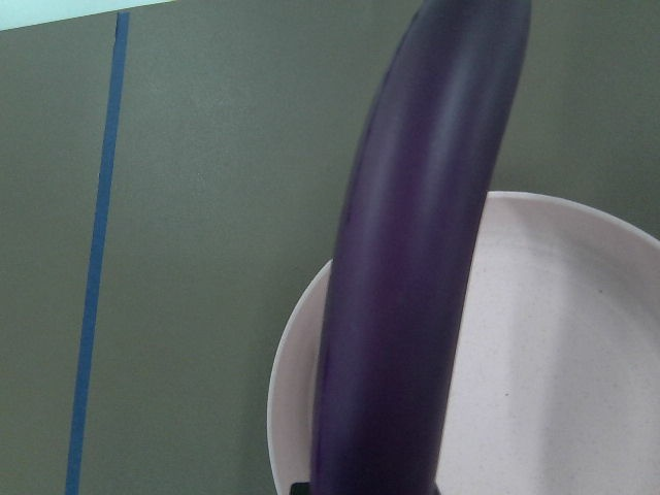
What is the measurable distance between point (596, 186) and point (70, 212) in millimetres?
315

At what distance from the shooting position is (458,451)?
227mm

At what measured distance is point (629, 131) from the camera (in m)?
0.225

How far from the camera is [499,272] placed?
23.0cm

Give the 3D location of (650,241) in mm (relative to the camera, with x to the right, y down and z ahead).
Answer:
(126, -3, 188)

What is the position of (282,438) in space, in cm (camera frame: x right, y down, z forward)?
(-2.3, 9.1, 23.0)

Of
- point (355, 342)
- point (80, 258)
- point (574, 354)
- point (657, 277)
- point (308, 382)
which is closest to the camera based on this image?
point (355, 342)

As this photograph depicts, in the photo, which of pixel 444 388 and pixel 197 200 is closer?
pixel 444 388

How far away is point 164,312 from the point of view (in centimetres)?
29.1

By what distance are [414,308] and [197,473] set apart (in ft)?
0.785

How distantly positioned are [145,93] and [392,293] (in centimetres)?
28.6

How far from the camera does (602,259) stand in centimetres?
20.9

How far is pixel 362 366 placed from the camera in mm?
87

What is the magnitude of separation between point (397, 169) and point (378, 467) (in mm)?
55

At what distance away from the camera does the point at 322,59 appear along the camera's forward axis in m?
0.277

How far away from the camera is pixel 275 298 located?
27.0cm

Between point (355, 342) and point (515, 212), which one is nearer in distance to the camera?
point (355, 342)

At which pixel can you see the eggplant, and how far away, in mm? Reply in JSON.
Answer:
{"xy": [422, 259], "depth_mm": 83}

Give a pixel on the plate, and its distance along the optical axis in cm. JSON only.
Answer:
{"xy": [557, 361], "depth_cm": 21.9}
